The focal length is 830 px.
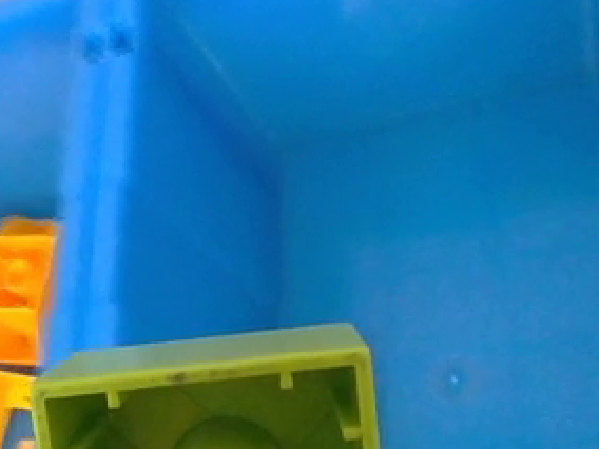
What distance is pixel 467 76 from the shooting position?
311 mm

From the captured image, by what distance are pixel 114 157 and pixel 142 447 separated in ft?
0.506

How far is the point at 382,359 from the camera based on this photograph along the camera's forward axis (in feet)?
0.962

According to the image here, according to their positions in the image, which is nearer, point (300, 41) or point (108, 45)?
point (108, 45)

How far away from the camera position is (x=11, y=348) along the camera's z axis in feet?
1.041

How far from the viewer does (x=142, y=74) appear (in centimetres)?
25.0

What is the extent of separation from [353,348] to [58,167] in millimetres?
291

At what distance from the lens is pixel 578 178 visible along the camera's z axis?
29.7cm

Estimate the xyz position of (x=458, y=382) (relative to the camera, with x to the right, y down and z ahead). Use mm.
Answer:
(54, 54, 281)

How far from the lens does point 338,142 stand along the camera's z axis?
337mm

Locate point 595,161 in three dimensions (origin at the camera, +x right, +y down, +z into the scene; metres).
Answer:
(0.103, -0.022, 0.297)

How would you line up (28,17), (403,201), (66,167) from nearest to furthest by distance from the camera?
(66,167), (28,17), (403,201)

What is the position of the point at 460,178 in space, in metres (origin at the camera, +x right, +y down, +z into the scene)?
(0.060, -0.017, 0.314)

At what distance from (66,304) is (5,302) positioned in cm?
12.0

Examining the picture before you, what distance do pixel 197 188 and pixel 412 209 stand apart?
89 mm

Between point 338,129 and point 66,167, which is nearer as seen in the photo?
point 66,167

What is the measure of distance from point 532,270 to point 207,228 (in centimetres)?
11.3

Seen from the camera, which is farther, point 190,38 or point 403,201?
point 403,201

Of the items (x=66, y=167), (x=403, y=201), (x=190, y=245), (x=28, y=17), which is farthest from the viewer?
(x=403, y=201)

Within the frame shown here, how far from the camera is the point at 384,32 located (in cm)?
29.1

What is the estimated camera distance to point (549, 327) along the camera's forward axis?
0.278 metres

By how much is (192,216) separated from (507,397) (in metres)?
0.119

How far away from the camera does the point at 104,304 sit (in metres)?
0.211
